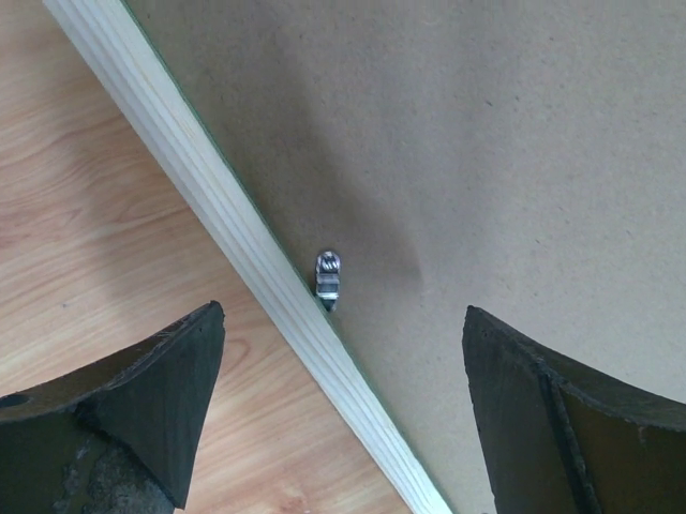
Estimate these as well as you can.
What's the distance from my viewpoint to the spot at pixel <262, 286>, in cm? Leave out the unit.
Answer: 15
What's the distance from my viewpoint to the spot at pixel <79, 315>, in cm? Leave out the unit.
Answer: 16
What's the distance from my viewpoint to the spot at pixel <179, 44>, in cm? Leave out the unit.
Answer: 13
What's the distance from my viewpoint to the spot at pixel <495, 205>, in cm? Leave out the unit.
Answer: 17
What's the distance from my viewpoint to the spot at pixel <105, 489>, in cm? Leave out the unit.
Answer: 8
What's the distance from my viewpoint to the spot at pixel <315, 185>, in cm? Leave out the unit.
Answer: 15
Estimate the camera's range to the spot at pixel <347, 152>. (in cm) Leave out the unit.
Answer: 15
